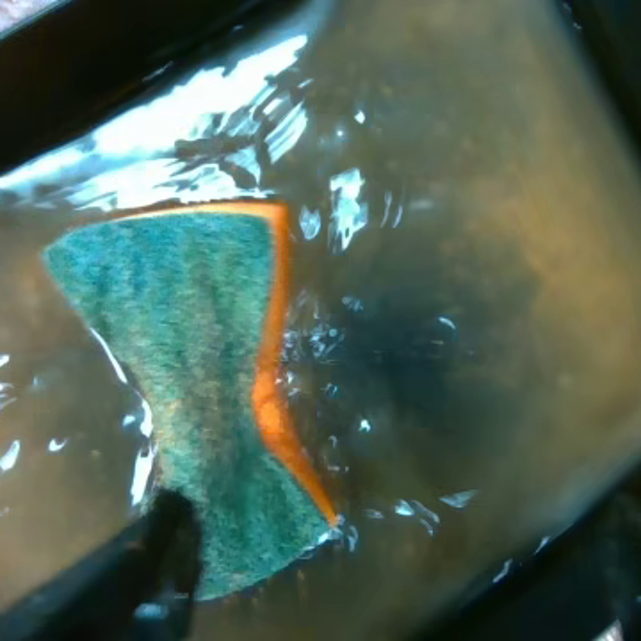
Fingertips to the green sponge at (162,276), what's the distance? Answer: around 7.2 cm
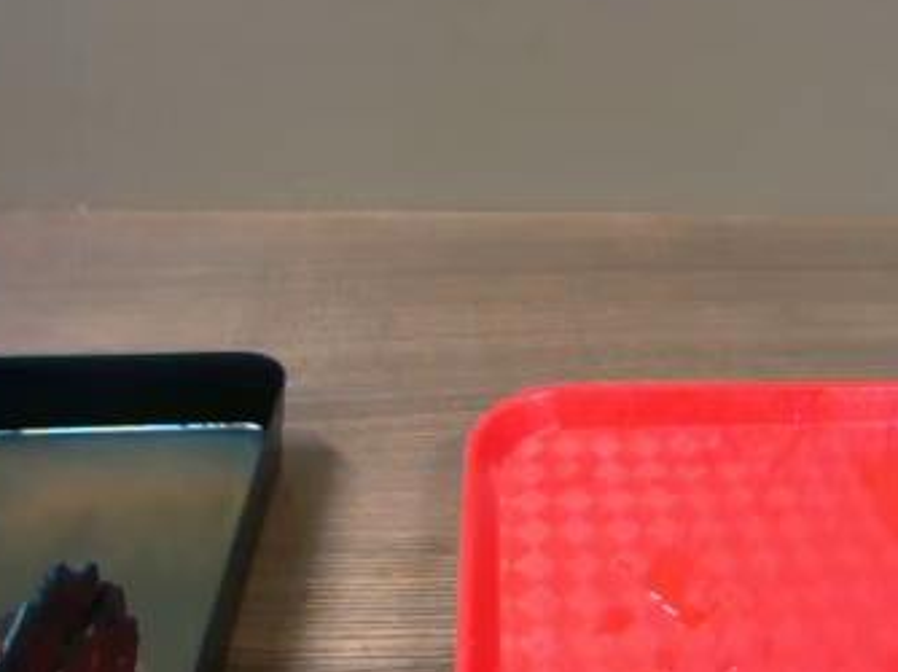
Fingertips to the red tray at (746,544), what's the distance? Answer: around 26.2 cm
